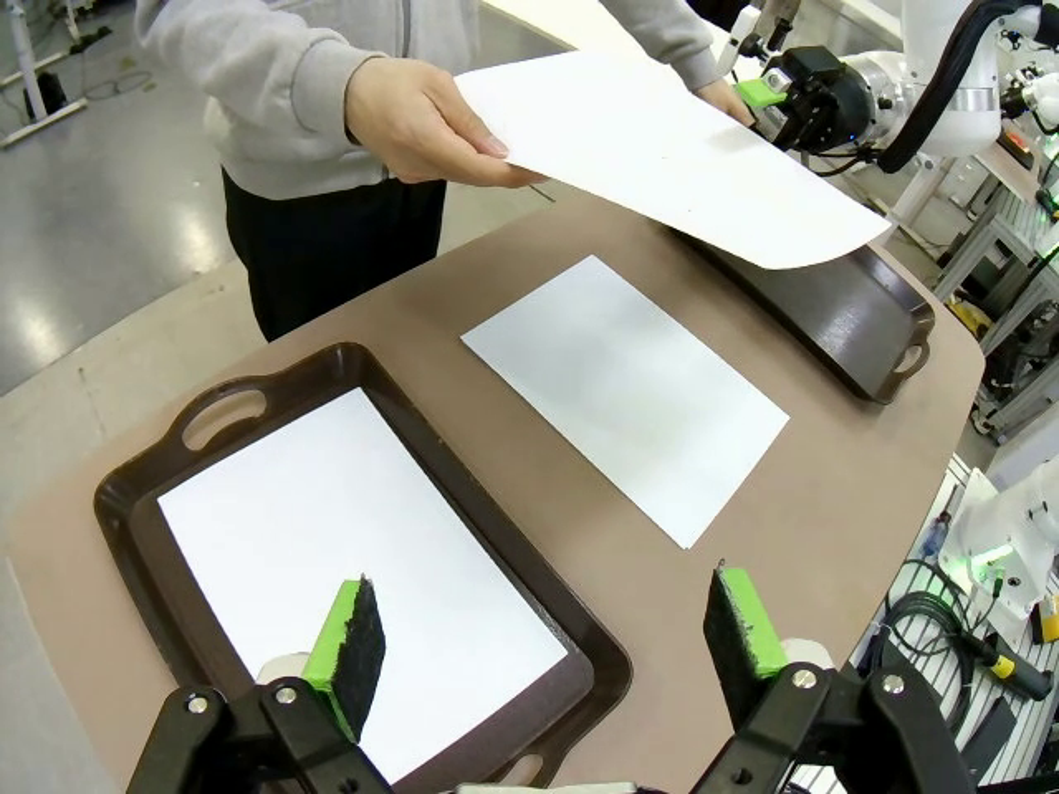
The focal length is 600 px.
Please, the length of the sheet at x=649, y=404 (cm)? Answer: 29.7 cm
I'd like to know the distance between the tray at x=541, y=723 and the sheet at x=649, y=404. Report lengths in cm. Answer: 32.2 cm
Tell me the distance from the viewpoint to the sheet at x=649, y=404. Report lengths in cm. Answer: 58.9 cm
